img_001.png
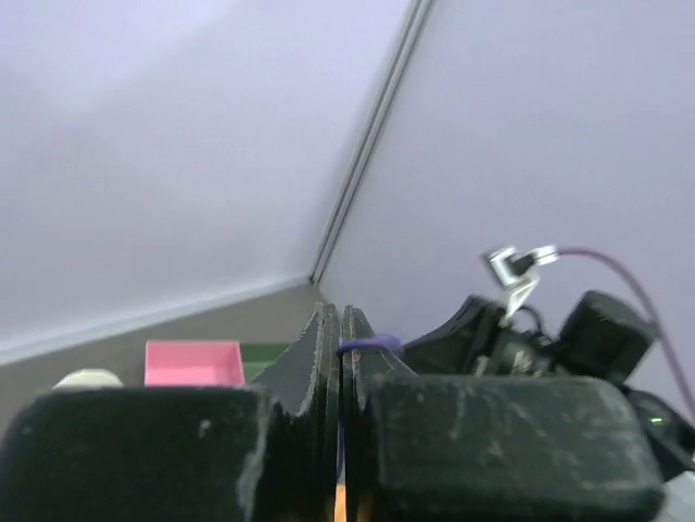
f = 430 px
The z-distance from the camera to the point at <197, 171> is 71 cm.
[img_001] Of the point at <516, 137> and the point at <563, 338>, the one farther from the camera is the point at <516, 137>.
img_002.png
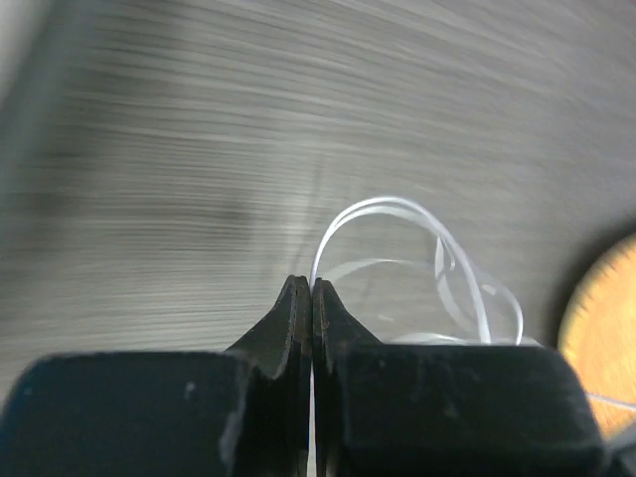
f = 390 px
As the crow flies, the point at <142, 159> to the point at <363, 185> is 10 cm.
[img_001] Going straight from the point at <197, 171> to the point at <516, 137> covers 54 cm.
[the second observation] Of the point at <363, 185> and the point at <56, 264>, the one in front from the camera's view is the point at <56, 264>.
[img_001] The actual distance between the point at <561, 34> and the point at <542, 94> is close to 9 cm.
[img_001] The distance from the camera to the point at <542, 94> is 68 cm.
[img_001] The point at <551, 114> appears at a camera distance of 67 cm.
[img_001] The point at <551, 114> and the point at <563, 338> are 42 cm apart.
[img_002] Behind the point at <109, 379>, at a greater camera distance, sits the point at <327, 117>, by 14 cm.
